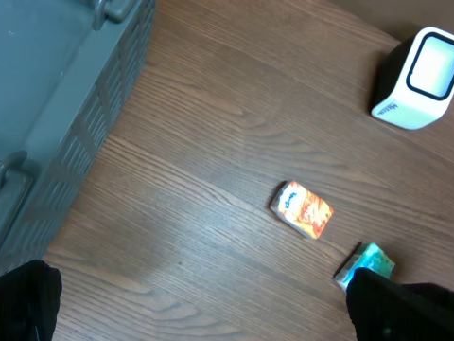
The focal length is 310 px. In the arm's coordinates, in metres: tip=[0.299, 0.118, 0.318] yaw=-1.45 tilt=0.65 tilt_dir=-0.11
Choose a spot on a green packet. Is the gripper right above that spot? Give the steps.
Green packet: at (369, 259)
Spot straight below the gripper: (156, 238)
Error right in the picture ~ 0.299 m
Error up in the picture ~ -0.026 m
Picture right, in the arm's axes = (cos(yaw), sin(yaw)) = (cos(-1.45), sin(-1.45)) = (0.121, -0.993)
Picture up, in the arm's axes = (-sin(yaw), cos(yaw)) = (0.993, 0.121)
Move = error right * picture right + error up * picture up = 0.299 * (0.121, -0.993) + (-0.026) * (0.993, 0.121) = (0.010, -0.300) m
New position = tip + move = (0.299, 0.118) + (0.010, -0.300) = (0.309, -0.182) m
Distance to move = sqrt(0.010**2 + (-0.300)**2) = 0.300 m
Lined up (within 0.02 m)? 0.300 >= 0.02, so no
